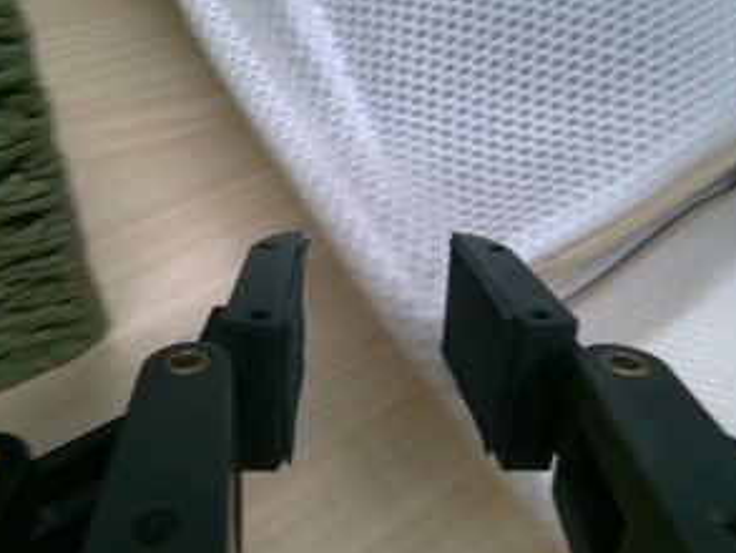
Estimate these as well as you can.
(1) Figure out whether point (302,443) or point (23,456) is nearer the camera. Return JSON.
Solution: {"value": "point (23,456)"}
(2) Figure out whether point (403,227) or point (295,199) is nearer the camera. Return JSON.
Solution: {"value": "point (403,227)"}
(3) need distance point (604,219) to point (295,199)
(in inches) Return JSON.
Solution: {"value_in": 3.8}
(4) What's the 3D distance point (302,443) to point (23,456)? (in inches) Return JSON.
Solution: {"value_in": 3.6}
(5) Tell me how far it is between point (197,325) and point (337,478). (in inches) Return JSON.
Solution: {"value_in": 2.3}
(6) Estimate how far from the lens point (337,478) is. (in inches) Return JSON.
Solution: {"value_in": 5.7}
